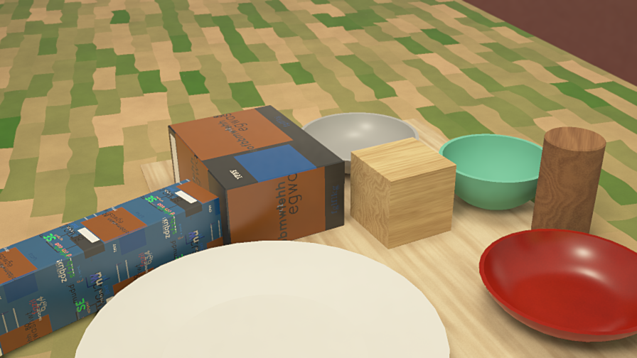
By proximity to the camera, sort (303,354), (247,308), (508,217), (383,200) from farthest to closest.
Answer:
(508,217) → (383,200) → (247,308) → (303,354)

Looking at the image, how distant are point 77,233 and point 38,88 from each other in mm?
440

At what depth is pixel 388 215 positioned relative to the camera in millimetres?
490

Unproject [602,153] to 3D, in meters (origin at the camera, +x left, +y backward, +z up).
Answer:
(-0.190, -0.474, 0.017)

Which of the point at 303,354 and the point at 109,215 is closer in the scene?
the point at 303,354

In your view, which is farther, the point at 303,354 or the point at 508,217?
the point at 508,217

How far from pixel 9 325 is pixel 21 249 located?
4.6 cm

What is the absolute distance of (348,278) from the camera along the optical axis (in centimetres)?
45.1

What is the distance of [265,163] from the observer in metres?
0.503

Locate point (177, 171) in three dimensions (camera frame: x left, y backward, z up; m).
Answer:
(0.115, -0.575, 0.006)

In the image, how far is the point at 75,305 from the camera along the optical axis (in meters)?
0.430

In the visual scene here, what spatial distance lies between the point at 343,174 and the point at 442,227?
3.25 inches

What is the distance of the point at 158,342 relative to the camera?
40.8 centimetres

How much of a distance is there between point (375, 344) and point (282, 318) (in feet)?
0.197

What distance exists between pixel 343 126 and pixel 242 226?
0.206m

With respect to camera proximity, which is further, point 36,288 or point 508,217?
point 508,217

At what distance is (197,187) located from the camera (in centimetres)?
49.2

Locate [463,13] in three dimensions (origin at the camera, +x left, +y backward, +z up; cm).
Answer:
(-22.6, -110.3, 25.9)

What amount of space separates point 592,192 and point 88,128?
1.570 feet

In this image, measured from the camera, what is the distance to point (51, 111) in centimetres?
75.3

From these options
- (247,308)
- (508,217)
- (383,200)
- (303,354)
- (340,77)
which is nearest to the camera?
(303,354)

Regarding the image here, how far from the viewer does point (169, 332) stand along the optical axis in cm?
41.6

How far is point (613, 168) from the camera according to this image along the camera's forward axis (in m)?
0.617
